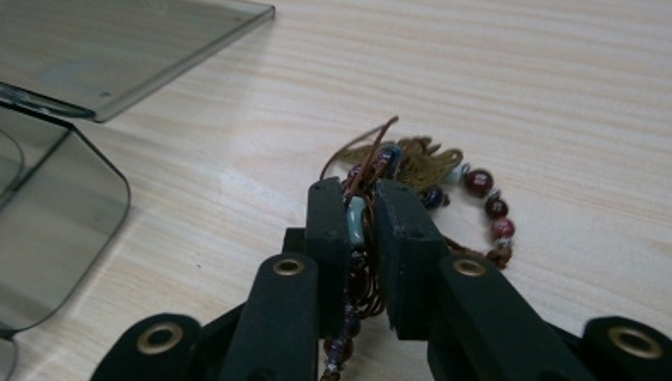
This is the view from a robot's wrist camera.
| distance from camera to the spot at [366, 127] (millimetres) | 161 |
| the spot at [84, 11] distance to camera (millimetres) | 223 |
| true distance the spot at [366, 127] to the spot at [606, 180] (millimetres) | 93 |
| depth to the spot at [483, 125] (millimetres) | 157 |
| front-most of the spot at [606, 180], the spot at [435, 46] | spot at [606, 180] |
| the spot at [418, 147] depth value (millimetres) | 127 |
